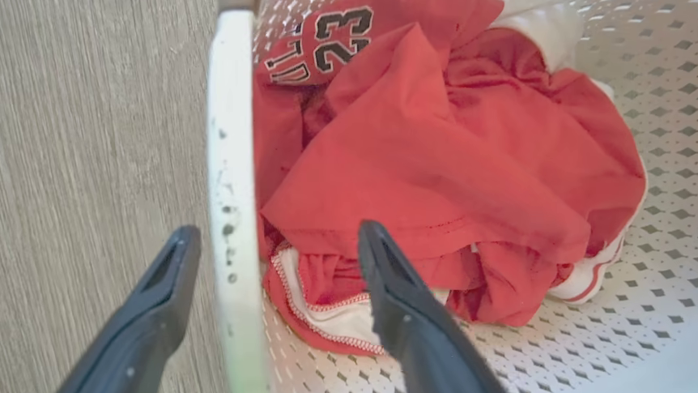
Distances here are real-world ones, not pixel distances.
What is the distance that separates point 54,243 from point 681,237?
0.384 meters

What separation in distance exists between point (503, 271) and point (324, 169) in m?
0.115

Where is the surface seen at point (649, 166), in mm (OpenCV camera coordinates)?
(191, -20, 277)

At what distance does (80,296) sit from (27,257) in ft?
0.130

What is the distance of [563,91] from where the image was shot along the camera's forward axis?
0.857ft

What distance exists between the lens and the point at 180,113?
240 millimetres

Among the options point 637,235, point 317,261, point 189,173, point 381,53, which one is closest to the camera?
point 381,53

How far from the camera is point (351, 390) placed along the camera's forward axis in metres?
0.198

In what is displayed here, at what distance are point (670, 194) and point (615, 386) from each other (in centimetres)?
13.0

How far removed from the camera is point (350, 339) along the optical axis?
8.47 inches

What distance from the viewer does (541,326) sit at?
0.846 feet

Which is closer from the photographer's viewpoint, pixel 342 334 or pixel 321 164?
pixel 321 164

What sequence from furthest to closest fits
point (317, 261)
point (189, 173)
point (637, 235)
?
point (637, 235)
point (189, 173)
point (317, 261)

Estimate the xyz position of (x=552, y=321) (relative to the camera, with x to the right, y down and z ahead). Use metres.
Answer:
(0.123, 0.076, 0.261)

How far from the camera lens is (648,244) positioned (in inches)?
11.00

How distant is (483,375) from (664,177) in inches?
10.80

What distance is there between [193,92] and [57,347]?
18.2 centimetres

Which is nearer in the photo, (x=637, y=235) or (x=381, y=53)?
(x=381, y=53)

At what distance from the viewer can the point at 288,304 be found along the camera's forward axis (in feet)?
0.708

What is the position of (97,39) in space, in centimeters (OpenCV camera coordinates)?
(-15.3, -9.6, 21.7)

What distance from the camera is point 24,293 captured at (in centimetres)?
21.3

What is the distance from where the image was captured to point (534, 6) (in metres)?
0.240
